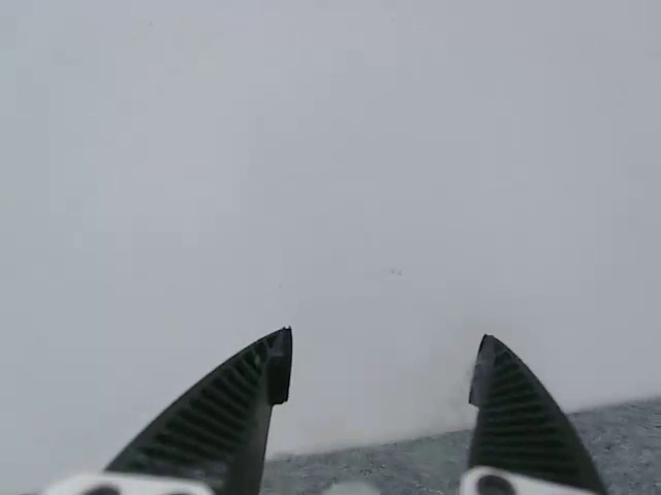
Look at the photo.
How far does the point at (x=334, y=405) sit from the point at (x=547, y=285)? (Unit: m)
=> ~0.171 m.
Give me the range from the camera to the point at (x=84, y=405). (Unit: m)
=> ~0.343 m.
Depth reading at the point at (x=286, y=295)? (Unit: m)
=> ~0.312 m.
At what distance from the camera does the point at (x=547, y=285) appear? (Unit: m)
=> ~0.307 m.
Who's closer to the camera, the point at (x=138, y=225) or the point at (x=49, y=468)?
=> The point at (x=138, y=225).
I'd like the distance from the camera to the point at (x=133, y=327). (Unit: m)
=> ~0.323 m.
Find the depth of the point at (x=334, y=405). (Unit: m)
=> ~0.340 m.
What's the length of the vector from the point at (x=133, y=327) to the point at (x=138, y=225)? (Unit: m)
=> ~0.074 m.
